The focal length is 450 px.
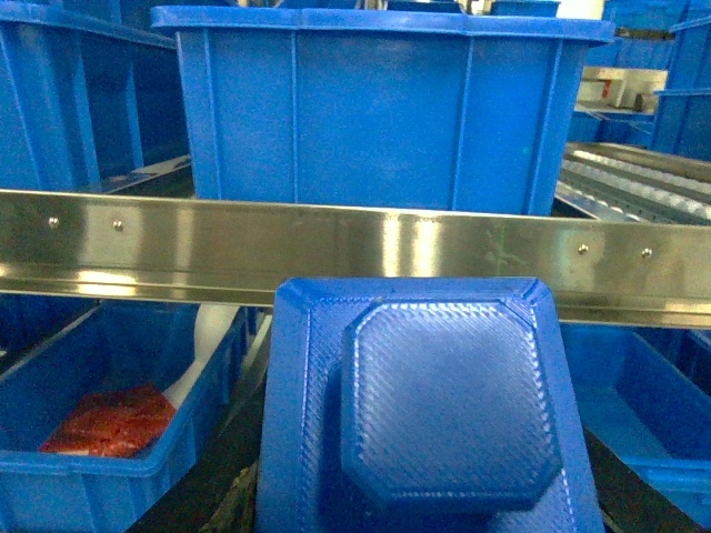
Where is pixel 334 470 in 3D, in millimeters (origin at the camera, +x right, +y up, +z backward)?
(-4, -27, -63)

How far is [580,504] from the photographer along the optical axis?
0.201 ft

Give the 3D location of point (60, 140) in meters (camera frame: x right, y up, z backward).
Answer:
(-0.262, 0.119, -0.383)

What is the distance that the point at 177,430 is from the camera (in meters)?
0.649

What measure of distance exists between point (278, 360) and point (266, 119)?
0.325 metres

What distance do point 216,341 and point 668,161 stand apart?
107.5cm

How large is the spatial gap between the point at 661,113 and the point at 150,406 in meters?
1.427

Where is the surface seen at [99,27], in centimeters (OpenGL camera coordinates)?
(-23.6, 22.3, -39.6)

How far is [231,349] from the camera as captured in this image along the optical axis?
96.8 cm

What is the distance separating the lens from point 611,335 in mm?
1042

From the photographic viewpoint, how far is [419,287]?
0.219 ft

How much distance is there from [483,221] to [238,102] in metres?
0.219

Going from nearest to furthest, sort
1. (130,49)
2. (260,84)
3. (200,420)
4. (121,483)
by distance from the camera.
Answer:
1. (260,84)
2. (130,49)
3. (121,483)
4. (200,420)

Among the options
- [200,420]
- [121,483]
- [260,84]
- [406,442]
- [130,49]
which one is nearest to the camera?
[406,442]

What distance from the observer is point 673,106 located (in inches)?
44.91

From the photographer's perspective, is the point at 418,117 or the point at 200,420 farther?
the point at 200,420

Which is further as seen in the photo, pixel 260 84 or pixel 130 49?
pixel 130 49

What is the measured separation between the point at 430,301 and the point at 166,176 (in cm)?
48.0

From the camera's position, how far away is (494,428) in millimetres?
61

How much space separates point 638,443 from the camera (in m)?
0.919

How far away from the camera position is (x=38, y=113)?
371mm

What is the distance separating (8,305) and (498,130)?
0.986 meters

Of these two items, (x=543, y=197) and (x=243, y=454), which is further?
(x=543, y=197)
